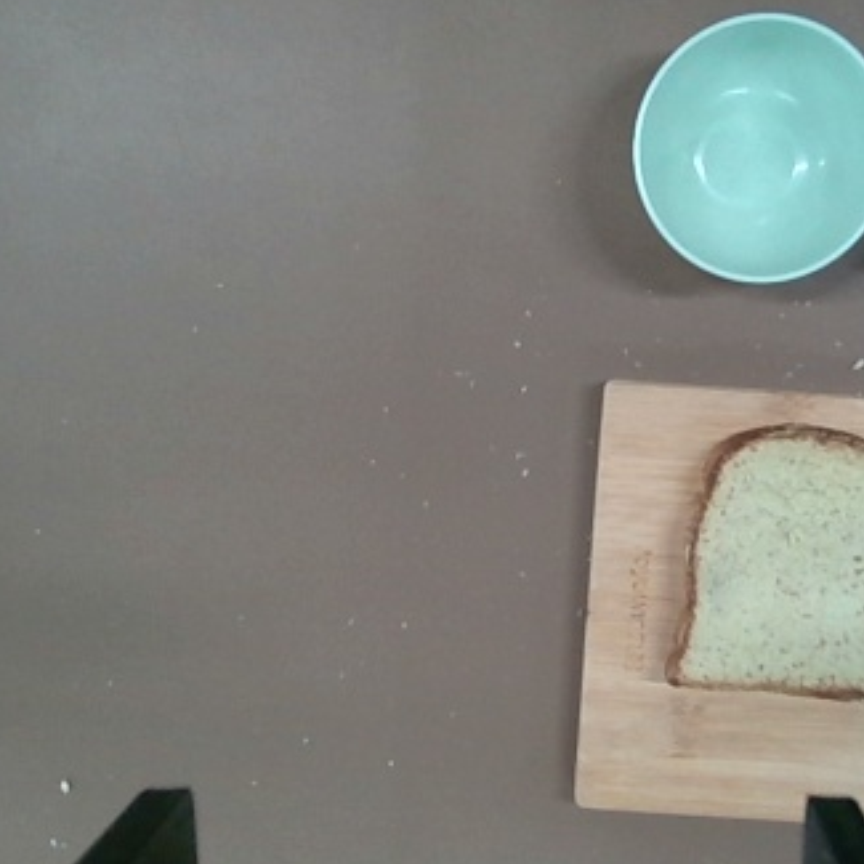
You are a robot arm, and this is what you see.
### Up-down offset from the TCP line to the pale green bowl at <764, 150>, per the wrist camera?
up 16.5 cm

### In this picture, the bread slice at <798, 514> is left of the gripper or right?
right

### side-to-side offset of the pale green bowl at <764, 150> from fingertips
right 10.6 cm

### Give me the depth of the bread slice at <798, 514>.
52.5 cm

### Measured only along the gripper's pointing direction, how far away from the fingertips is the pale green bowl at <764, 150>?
36.5 cm

